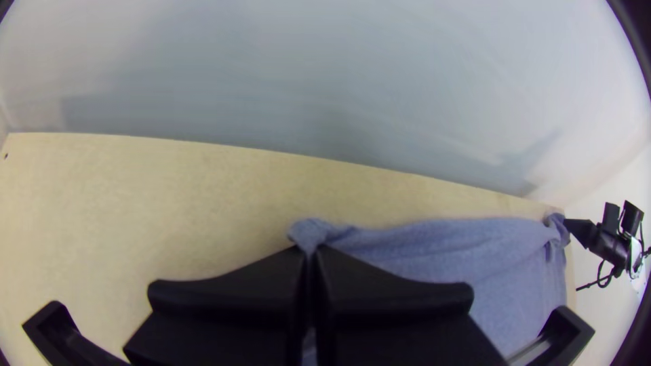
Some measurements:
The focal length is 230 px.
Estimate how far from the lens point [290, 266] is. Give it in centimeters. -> 7.1
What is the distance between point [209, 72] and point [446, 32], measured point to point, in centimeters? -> 24.9
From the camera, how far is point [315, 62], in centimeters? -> 21.1
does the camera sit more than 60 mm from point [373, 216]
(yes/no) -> Yes
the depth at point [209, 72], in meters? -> 0.208
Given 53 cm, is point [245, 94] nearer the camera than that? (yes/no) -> Yes
